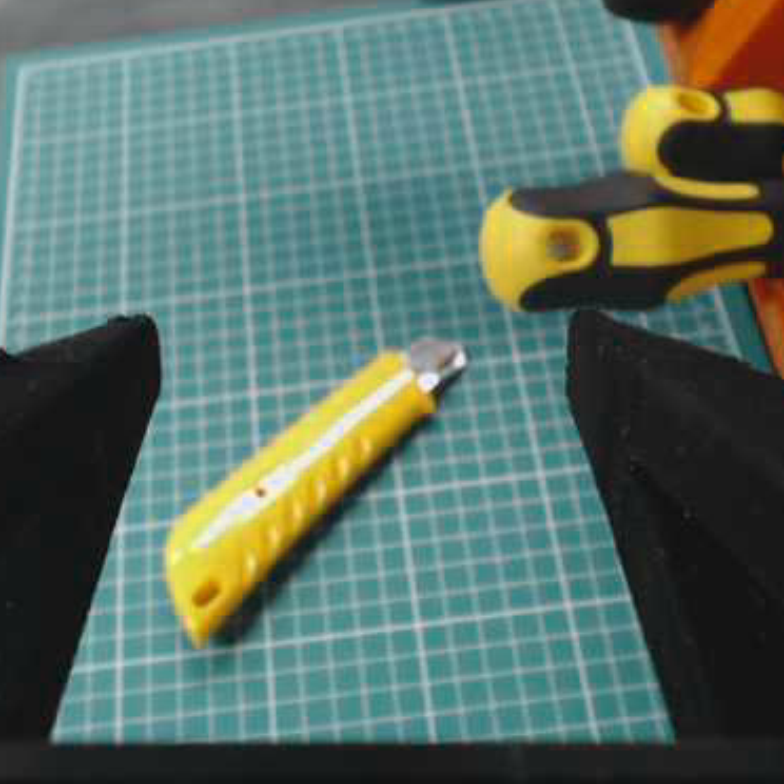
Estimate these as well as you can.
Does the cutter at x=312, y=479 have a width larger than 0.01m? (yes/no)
yes
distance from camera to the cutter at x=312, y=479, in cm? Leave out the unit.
46.0
